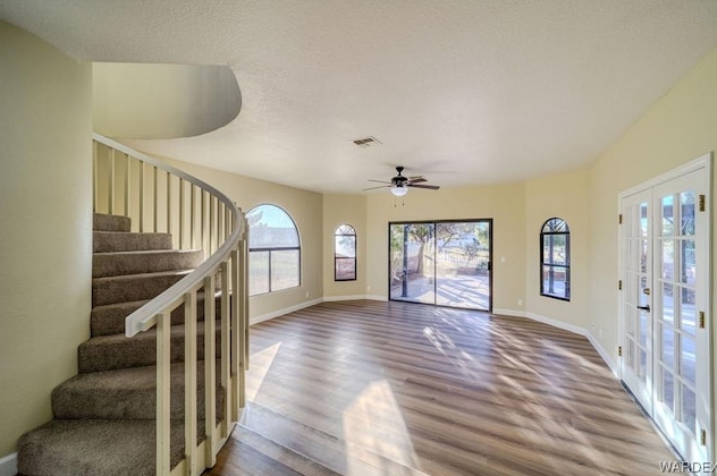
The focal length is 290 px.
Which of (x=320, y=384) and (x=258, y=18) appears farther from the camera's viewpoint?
(x=320, y=384)

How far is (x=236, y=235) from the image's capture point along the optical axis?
2250 mm

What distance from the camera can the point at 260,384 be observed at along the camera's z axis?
315 cm

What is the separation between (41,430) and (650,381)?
4662mm

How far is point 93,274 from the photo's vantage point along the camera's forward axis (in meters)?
2.52

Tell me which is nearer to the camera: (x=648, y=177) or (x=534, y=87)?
(x=534, y=87)

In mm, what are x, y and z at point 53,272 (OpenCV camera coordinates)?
(-2033, 231, 1927)

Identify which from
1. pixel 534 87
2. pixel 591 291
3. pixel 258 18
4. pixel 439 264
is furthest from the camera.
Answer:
pixel 439 264

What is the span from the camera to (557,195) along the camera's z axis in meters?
5.30

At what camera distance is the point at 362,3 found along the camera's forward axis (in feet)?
4.81

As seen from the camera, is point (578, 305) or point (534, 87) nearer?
point (534, 87)

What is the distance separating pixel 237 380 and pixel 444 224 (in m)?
5.70

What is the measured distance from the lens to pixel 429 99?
2.44 m

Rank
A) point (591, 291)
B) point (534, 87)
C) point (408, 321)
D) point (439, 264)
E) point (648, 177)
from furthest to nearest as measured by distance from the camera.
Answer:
point (439, 264) > point (408, 321) > point (591, 291) > point (648, 177) > point (534, 87)

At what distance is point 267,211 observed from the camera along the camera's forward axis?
238 inches

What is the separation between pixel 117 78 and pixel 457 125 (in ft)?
14.1

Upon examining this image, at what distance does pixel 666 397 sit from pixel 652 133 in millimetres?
2281

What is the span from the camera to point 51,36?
182 cm

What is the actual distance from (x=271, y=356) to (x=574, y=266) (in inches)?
203

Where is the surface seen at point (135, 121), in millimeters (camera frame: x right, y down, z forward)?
(-2804, -1463, 3636)

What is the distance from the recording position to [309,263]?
7.06m

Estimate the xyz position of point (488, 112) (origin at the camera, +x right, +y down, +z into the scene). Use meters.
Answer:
(1.22, -1.17, 2.68)

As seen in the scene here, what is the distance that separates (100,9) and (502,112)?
9.69ft
